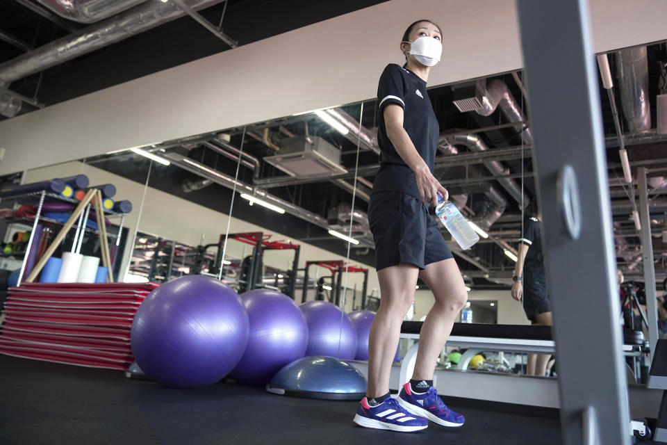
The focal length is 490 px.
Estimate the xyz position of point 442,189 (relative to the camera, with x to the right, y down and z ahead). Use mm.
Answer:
(316, -95, 1427)

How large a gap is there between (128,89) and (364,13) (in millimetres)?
3343

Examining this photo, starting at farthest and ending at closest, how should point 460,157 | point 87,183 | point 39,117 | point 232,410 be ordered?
point 39,117 > point 87,183 > point 460,157 > point 232,410

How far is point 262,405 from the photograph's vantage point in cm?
215

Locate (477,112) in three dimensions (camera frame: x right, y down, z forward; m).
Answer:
(1.08, -0.83, 3.72)

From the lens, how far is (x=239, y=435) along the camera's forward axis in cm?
142

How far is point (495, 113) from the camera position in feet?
11.9

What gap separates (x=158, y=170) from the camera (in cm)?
570

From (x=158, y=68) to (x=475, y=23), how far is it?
3.93 m

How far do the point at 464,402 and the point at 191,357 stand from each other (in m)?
1.62

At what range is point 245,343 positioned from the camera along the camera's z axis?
2.71m

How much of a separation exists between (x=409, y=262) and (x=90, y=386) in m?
1.73

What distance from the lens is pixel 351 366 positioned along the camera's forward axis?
2824mm

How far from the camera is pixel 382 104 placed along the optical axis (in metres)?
1.70

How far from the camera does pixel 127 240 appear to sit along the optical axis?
5.88 metres

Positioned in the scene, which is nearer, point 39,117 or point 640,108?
point 640,108

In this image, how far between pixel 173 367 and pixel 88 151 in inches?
186

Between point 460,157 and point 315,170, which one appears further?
point 315,170

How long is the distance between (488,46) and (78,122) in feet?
17.6

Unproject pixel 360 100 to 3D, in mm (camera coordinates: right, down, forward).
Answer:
(233, -1035, 4195)

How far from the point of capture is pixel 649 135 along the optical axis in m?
3.08

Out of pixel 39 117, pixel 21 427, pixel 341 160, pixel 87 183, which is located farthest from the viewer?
pixel 39 117

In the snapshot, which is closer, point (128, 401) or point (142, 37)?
point (128, 401)
